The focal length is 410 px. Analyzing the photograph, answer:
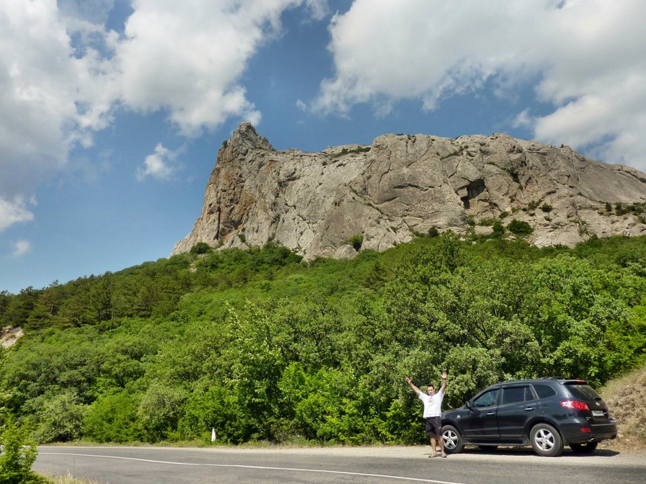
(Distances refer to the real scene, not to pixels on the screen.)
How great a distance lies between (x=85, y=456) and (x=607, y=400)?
1005 inches

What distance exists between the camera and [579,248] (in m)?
73.7

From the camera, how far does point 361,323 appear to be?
71.4 ft

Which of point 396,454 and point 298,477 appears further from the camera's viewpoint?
point 396,454

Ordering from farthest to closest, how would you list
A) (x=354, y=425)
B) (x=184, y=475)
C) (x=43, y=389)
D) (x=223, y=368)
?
(x=43, y=389) → (x=223, y=368) → (x=354, y=425) → (x=184, y=475)

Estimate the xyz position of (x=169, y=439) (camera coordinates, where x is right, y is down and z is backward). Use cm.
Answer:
(-1088, 1404, -2945)

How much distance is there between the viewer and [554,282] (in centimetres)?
2417

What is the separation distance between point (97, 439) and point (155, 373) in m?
9.15

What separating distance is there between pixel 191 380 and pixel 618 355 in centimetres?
3323

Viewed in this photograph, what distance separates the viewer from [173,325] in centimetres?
6962

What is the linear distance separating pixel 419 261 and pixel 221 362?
17.2 metres

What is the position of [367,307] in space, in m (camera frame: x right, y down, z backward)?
(2.71, 3.97, -25.09)

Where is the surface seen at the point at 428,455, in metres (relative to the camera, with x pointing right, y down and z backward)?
(3.04, 6.16, -11.95)

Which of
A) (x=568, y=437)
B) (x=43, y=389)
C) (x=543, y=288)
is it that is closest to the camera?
(x=568, y=437)

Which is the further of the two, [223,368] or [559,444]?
[223,368]

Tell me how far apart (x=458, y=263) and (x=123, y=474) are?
23.7 m

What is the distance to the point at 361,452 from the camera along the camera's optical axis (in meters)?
14.7

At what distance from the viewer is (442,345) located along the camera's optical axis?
16.4m

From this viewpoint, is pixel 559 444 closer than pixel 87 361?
Yes

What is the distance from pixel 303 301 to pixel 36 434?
94.8 feet

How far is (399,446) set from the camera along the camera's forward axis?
15.6 m

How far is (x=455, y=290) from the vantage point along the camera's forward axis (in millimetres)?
18328

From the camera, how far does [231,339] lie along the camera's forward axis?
3481 centimetres
